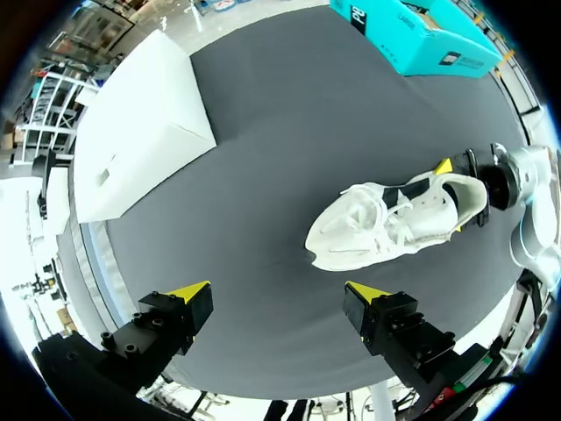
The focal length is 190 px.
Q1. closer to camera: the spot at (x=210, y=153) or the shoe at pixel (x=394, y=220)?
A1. shoe at pixel (x=394, y=220)

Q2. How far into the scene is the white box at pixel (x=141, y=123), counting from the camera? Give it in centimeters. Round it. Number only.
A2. 17

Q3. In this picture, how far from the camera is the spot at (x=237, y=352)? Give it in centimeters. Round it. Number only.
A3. 34

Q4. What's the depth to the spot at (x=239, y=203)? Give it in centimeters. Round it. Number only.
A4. 31

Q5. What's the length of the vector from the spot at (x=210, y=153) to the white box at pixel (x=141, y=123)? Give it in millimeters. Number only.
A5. 149

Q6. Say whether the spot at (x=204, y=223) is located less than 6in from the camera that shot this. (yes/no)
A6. no

